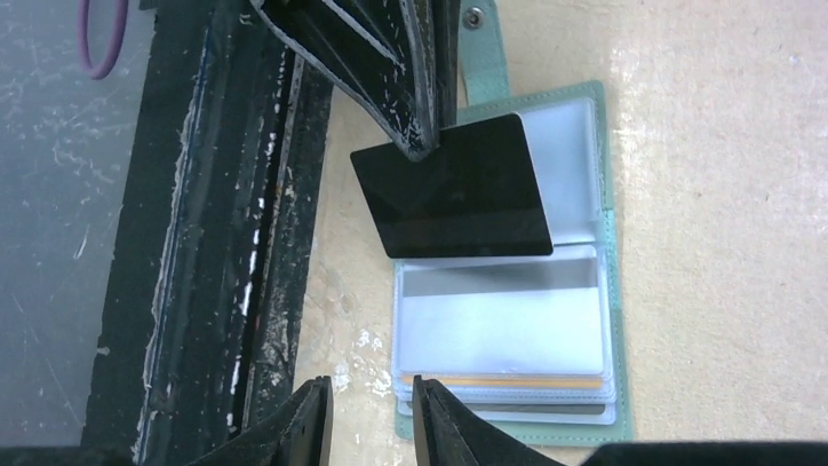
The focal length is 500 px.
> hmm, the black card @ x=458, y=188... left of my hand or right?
right
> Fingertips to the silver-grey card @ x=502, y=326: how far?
about 9.1cm
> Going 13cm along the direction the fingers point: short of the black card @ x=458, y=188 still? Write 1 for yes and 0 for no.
0
